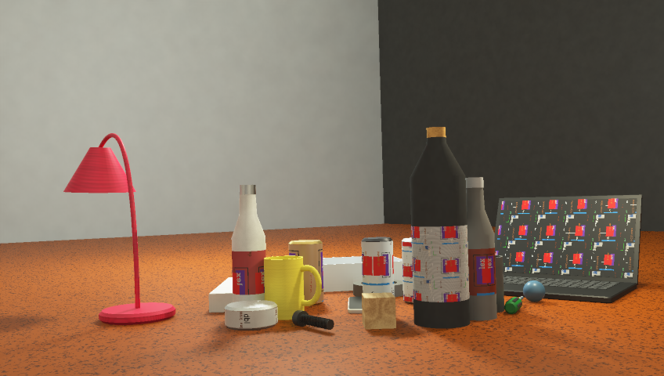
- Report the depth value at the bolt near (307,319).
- 0.966 m or so.
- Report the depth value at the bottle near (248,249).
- 1.075 m or so.
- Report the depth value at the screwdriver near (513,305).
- 1.036 m or so.
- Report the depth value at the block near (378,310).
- 0.954 m or so.
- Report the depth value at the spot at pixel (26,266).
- 2.142 m or so.
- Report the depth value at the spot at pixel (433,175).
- 0.950 m or so.
